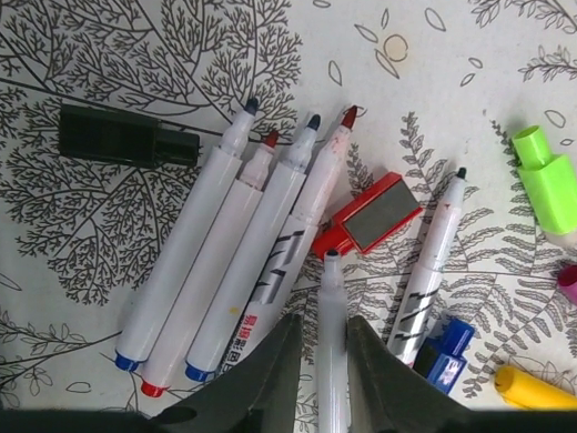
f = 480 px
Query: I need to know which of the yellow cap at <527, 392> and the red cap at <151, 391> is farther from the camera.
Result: the yellow cap
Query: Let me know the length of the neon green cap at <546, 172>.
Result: 0.036 m
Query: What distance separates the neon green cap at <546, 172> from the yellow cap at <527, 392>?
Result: 0.079 m
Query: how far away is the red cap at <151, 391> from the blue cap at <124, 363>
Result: 0.012 m
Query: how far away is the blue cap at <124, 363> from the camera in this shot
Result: 0.139 m
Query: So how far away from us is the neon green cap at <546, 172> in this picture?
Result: 0.146 m
